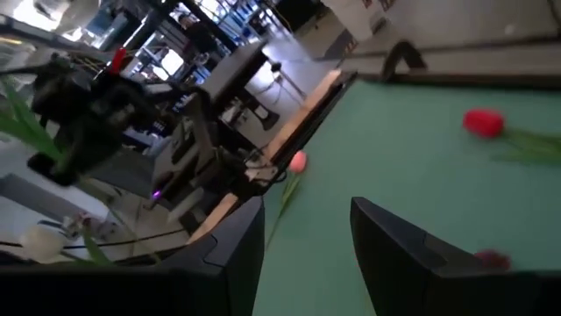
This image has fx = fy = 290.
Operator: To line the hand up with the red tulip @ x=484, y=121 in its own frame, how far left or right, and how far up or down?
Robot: 23.8 cm right, then 2.3 cm down
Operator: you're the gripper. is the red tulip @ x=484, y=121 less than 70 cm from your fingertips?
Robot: yep
